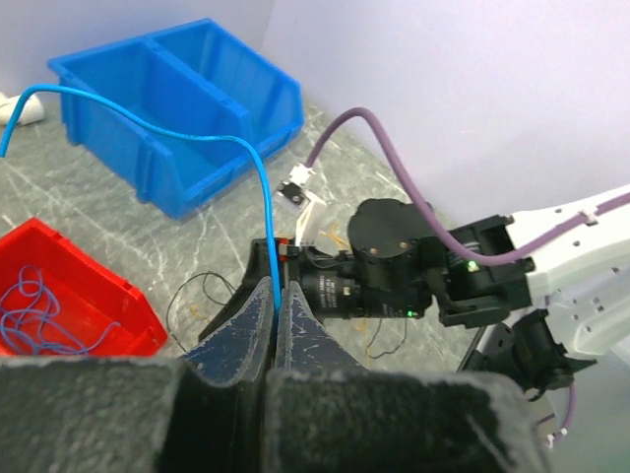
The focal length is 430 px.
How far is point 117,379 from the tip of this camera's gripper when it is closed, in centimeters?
11.6

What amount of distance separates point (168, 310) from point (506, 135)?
2.022 feet

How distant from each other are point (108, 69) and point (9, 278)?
32.3cm

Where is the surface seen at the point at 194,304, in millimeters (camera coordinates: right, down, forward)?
(-149, 84, 517)

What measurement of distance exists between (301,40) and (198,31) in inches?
9.99

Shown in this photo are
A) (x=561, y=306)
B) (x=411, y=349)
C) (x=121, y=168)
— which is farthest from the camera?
(x=411, y=349)

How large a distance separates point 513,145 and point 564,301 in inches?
13.01

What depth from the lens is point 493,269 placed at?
34.7cm

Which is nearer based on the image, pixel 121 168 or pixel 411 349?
pixel 121 168

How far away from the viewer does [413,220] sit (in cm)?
32.3

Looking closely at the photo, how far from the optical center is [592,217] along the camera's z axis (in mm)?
338

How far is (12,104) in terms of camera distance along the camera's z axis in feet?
1.808

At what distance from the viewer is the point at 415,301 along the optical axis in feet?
1.197

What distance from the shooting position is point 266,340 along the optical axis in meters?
0.093

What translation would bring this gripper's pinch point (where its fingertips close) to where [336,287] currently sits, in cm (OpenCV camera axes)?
(3.0, 2.7, 23.2)

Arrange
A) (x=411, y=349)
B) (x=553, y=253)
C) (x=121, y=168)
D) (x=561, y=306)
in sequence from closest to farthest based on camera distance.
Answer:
(x=553, y=253) < (x=561, y=306) < (x=121, y=168) < (x=411, y=349)

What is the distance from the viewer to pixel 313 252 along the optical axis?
0.408 meters

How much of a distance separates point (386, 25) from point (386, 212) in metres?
0.573

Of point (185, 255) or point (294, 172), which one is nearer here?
point (294, 172)

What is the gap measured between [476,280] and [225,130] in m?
0.420

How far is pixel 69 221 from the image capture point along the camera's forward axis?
518 millimetres

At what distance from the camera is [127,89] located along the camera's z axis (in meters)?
0.637

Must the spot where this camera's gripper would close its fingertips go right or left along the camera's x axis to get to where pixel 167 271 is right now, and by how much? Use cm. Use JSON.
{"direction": "left", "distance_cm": 17.5}

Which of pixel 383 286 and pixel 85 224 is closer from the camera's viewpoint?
pixel 383 286

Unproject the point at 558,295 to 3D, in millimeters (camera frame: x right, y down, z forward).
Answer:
(295, 71, 521)

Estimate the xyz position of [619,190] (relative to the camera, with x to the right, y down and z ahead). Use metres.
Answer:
(0.240, -0.036, 0.341)

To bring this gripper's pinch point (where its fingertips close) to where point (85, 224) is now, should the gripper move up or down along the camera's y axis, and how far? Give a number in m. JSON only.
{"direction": "up", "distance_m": 0.034}
